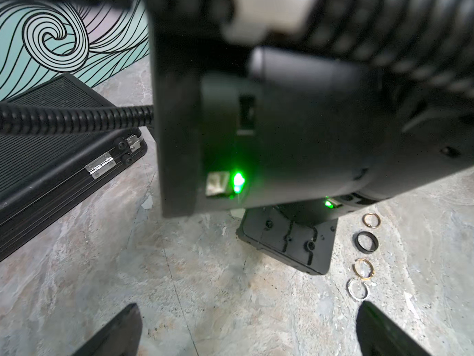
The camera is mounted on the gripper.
Query: Question for the scene: gripper goes 7 cm ahead in its facing direction — is the black case seen at <3, 184> still beyond it? Reply YES or NO.
Result: YES
Query: Work out how far left or right the black case seen at <3, 184> is from the claw. Use cm. Count left as positive.
Result: 27.5
